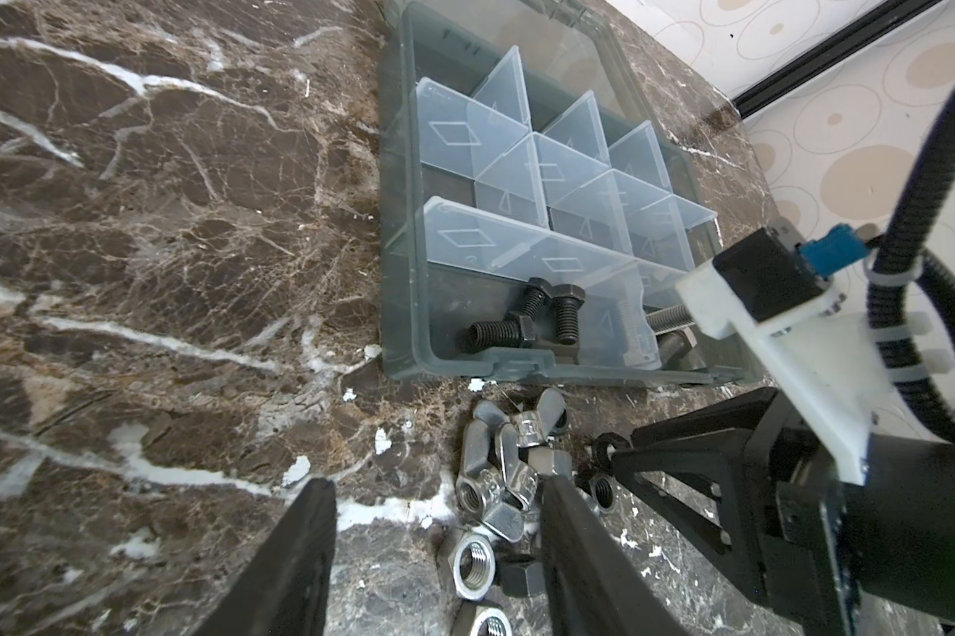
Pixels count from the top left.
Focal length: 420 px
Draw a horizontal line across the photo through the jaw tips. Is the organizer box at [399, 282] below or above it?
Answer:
Above.
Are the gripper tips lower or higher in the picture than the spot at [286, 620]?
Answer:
Higher.
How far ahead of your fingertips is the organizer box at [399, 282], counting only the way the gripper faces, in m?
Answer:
0.108 m.
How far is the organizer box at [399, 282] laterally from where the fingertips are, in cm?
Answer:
Left: 1.5 cm.
